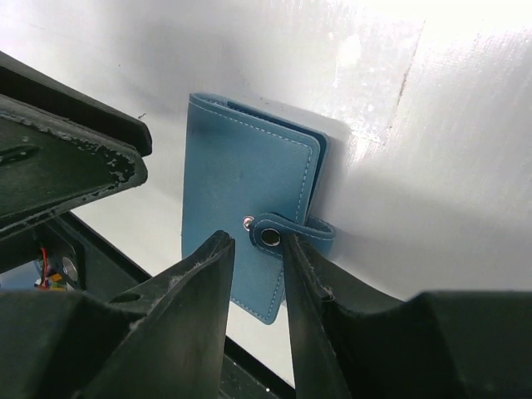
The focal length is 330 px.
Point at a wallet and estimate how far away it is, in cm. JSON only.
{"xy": [253, 162], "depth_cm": 14.8}
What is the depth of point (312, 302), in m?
0.073
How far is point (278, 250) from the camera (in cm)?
15.7
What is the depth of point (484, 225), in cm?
11.8
